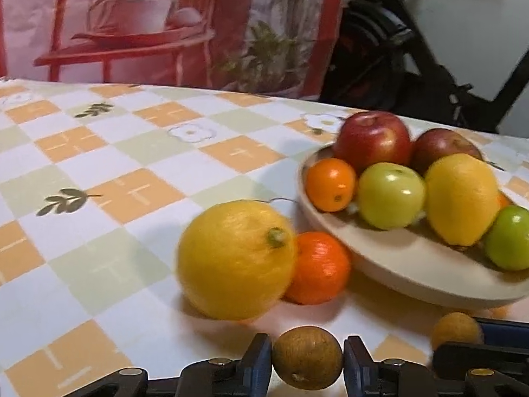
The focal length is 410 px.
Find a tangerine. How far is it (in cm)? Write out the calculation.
Location: (319, 267)
Edges: (312, 305), (328, 234)
Apparent size = √((328 - 312)² + (305 - 234)²) = 73 px
Actual size ≈ 3.7 cm
Depth = focal length · actual size / apparent size = 410 · 3.7 / 73 = 20.8 cm
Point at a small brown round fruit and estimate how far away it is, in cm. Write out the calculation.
Location: (308, 357)
Edges: (307, 326), (307, 390)
Apparent size = 390 - 326 = 64 px
Actual size ≈ 2.3 cm
Depth = focal length · actual size / apparent size = 410 · 2.3 / 64 = 14.7 cm
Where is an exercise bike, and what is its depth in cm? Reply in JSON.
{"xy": [519, 82], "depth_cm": 109.2}
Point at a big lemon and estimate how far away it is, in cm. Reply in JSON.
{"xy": [235, 259], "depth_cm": 15.1}
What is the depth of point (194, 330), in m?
0.185
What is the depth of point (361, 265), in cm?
20.9
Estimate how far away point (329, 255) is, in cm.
19.9
